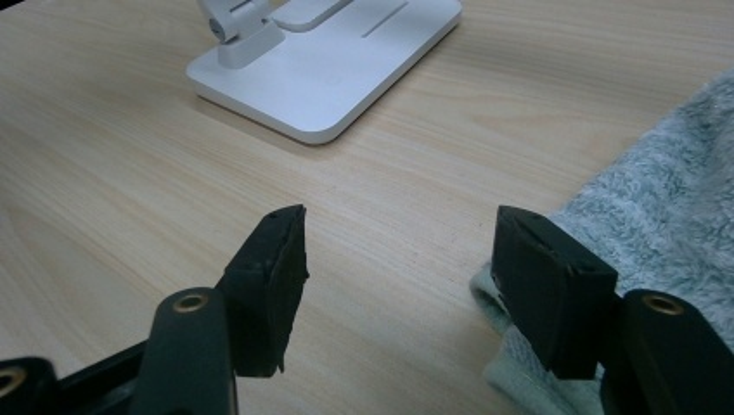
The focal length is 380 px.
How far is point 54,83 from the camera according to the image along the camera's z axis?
0.929ft

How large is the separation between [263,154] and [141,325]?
4.01 inches

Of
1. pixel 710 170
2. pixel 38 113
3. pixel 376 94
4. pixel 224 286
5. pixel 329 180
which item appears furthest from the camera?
pixel 38 113

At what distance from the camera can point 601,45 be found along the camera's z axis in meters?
0.242

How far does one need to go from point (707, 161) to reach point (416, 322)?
0.378 feet

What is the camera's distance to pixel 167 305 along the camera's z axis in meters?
0.065

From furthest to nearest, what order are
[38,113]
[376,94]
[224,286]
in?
[38,113], [376,94], [224,286]

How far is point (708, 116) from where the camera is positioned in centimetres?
13.4

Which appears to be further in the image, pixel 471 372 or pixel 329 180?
pixel 329 180

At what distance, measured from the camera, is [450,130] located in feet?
0.675

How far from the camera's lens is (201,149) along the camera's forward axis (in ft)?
0.710

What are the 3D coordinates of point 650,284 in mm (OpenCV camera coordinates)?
(90, 25, 118)

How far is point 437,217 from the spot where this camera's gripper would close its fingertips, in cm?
6.3

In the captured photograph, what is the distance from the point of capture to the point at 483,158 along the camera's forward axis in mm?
190

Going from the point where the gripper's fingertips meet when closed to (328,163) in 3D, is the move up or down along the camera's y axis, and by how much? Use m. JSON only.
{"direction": "up", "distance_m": 0.030}

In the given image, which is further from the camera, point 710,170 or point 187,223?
point 187,223

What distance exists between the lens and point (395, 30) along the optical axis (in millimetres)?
254

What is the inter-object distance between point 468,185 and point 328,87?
0.100 meters

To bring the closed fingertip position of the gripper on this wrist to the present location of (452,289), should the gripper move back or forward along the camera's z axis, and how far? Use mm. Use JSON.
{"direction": "forward", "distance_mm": 36}

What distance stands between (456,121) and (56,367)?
0.212m

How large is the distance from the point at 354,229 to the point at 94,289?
4.62 inches

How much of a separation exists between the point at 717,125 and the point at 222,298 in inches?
6.34

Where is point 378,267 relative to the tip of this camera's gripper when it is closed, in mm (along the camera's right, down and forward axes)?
(-4, 19, 45)

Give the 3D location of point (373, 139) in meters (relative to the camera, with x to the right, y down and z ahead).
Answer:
(0.004, -0.037, 0.207)

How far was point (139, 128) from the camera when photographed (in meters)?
0.235

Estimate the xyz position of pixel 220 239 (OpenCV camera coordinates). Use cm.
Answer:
(-6.8, 1.5, 17.5)

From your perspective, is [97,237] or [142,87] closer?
[97,237]
